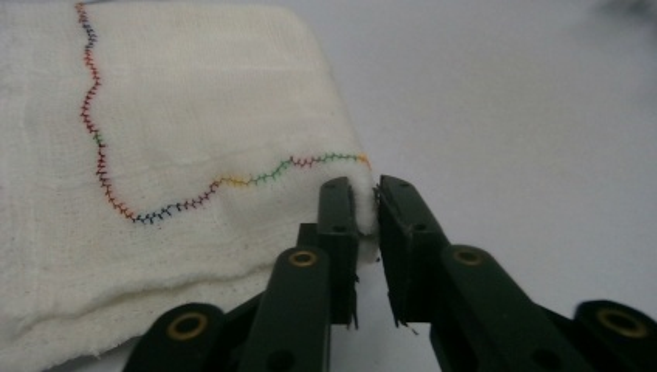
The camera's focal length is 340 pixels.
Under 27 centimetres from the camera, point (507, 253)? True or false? True
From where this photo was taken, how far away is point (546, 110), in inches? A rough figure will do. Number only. 8
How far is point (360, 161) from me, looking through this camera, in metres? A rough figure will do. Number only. 0.10
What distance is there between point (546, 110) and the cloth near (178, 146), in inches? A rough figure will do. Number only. 8
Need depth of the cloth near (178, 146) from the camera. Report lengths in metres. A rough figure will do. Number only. 0.10
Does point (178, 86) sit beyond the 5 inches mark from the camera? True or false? False
